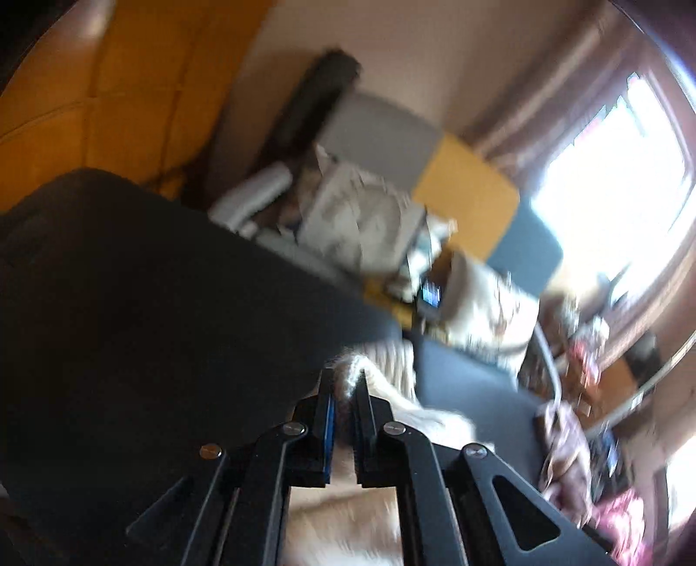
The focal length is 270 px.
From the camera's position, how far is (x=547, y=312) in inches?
49.28

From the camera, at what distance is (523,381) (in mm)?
954

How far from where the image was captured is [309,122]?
78.7 cm

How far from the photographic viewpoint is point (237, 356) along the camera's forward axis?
29.5cm

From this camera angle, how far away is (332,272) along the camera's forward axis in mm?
797

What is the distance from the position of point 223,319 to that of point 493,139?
1.099 metres

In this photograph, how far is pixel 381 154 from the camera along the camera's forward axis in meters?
0.778

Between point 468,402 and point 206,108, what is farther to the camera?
point 206,108

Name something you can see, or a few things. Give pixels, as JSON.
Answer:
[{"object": "sweater", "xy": [391, 379]}]

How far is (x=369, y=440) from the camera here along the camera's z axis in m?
0.079

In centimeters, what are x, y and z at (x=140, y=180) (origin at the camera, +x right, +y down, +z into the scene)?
(-74.3, -43.6, 67.2)

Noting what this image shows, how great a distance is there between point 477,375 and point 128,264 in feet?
2.185

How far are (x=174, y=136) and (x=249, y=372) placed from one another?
1.002 m

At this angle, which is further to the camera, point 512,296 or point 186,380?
point 512,296

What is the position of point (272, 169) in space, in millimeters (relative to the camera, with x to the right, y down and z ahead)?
(-220, -402, 719)

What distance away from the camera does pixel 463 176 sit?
0.783m

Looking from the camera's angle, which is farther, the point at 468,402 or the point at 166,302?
the point at 468,402

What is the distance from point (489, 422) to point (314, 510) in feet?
1.302
